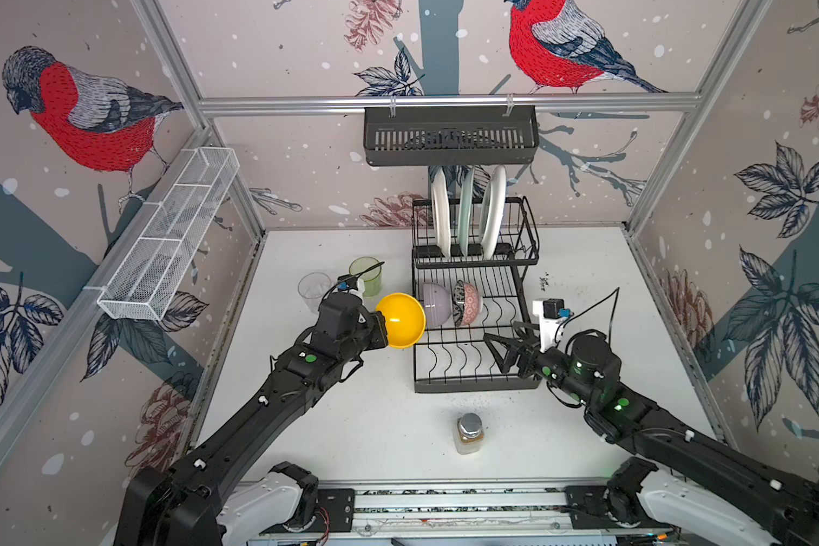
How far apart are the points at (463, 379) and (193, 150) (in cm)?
81.1
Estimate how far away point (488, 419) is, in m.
0.862
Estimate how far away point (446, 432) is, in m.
0.838
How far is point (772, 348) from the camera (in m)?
0.759
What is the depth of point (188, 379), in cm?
92.7
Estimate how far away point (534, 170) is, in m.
1.137
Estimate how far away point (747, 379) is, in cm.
82.7
